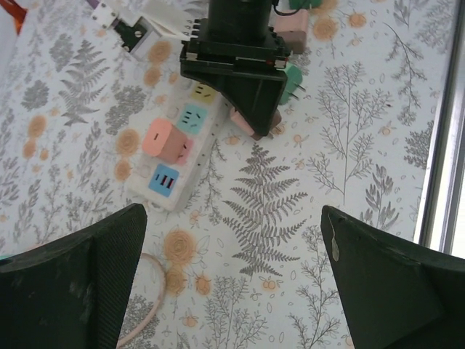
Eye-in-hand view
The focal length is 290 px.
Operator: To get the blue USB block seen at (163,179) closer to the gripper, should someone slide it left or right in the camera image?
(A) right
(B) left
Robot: (A) right
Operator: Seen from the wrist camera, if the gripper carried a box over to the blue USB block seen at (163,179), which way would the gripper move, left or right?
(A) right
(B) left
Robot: (B) left
